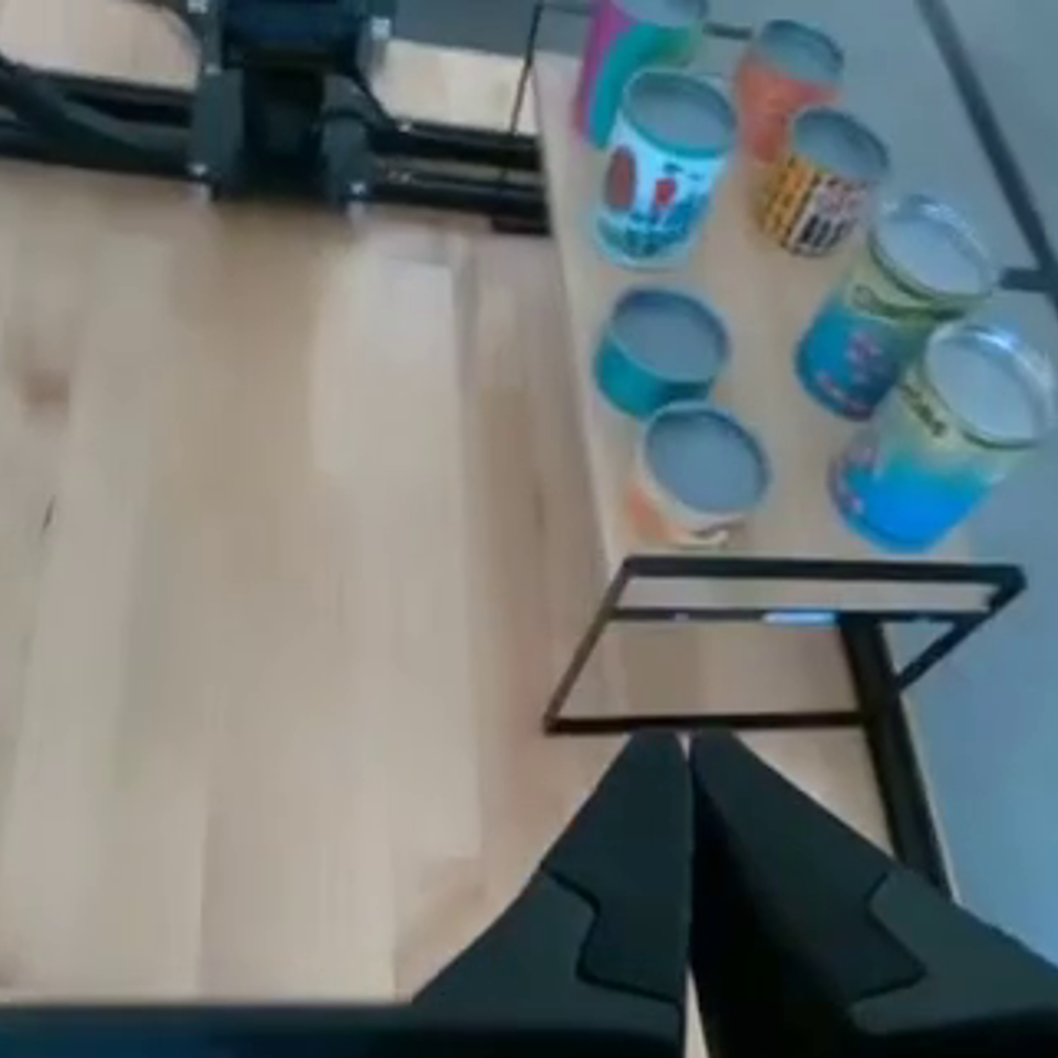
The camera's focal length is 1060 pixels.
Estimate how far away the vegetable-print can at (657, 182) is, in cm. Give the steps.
Real size ≈ 10.0 cm
Endpoints: (631, 264), (693, 76)
Size in pixels = √((693 − 631)² + (264 − 76)²) = 198 px
Depth = focal length × real size ÷ size in pixels = 1060 × 10.0 ÷ 198 = 53.5 cm
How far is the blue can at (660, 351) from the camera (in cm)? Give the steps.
Real size ≈ 7.2 cm
Endpoints: (629, 414), (690, 293)
Size in pixels = √((690 − 629)² + (414 − 293)²) = 136 px
Depth = focal length × real size ÷ size in pixels = 1060 × 7.2 ÷ 136 = 56.1 cm
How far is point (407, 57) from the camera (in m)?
0.87
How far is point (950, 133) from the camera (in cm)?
265.3
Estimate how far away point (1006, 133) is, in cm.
271.4
